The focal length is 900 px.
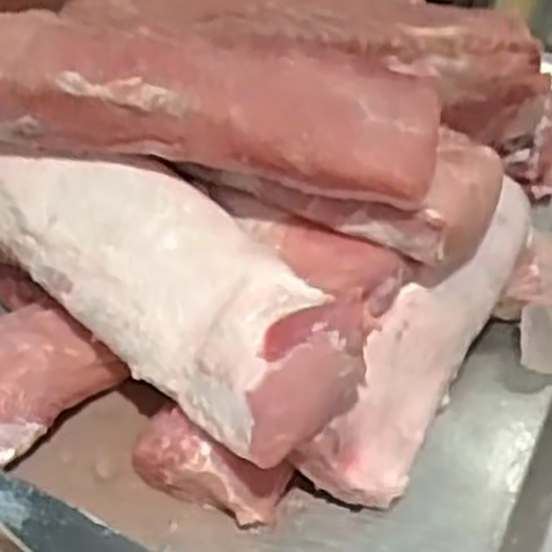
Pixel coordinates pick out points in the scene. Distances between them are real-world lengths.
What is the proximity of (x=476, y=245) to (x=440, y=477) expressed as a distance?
182 millimetres

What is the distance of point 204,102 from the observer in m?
0.668

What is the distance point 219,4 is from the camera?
882 mm

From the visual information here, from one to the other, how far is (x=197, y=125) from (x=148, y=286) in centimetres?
12.1

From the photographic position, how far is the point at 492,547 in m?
0.649

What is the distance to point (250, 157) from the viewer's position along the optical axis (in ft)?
2.228

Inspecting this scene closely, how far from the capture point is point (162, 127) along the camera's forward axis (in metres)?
0.671

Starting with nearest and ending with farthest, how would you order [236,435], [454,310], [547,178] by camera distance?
[236,435] → [454,310] → [547,178]

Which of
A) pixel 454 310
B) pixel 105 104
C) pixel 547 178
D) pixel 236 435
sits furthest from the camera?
pixel 547 178

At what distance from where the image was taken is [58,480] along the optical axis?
2.190 ft

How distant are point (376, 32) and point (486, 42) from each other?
0.102 m

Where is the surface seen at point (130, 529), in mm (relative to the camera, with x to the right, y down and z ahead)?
(-107, 187, 645)

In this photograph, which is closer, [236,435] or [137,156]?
[236,435]

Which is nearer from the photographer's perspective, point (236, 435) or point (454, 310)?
point (236, 435)

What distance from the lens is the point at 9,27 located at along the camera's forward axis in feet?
2.375

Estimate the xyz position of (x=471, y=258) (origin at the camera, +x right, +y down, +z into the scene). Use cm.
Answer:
(15.2, -1.2, 73.6)

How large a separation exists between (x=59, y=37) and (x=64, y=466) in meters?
0.331

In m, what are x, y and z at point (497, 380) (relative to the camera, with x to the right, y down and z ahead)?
(0.185, 0.089, 0.777)

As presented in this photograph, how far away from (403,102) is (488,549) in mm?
329

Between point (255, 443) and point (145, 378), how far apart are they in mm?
112

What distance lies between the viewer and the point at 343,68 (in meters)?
0.721

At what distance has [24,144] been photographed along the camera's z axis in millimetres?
705

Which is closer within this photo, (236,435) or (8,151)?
(236,435)
